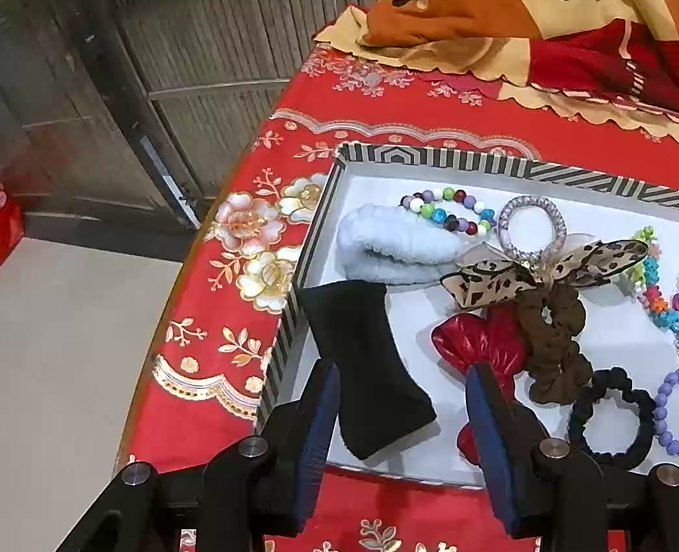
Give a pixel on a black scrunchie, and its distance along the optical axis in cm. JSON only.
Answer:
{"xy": [613, 424], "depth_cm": 19.4}

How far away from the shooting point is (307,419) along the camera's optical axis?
0.095 m

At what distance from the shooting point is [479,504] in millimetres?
192

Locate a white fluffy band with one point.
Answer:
(392,247)

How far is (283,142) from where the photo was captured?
35.8 centimetres

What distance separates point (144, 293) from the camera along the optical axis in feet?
4.388

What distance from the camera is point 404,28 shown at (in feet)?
1.371

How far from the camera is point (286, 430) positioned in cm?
9.1

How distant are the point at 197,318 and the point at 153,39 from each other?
0.853 meters

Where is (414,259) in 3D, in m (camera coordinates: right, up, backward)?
(0.046, 0.010, -0.246)

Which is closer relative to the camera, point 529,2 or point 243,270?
point 243,270

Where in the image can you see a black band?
(370, 366)

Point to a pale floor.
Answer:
[17,374]

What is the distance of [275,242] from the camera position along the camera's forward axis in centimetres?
30.8

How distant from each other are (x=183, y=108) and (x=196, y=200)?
413 mm

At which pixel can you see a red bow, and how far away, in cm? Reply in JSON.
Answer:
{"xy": [471, 338], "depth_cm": 21.4}

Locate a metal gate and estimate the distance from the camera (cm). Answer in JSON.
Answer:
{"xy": [179, 15], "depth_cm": 70.5}

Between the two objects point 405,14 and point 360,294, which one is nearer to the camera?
point 360,294

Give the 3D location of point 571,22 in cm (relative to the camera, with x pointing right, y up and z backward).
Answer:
(27.0, 31.6, -35.7)

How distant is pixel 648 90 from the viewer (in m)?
0.325

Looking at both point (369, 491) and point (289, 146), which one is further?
point (289, 146)

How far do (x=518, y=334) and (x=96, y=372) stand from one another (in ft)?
4.717

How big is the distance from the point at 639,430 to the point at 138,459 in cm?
32.6
